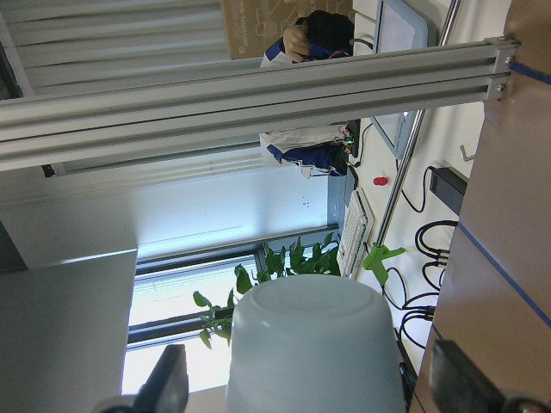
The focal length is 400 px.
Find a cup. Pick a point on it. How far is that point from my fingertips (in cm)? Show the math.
Where the fingertips would meet: at (306, 350), depth ≈ 16.0 cm
Cup: at (313, 344), depth ≈ 11.6 cm
Ahead = object depth − fingertip depth = 11.6 − 16.0 = -4.4 cm
Right of the fingertips ≈ -0.1 cm
Down from the fingertips ≈ -1.8 cm
Straight-line distance = √(ahead² + right² + down²) = √((-4.4)² + (-0.1)² + (-1.8)²) = 4.8 cm
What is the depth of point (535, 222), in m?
0.451
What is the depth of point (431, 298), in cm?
80.6
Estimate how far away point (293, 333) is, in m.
0.118
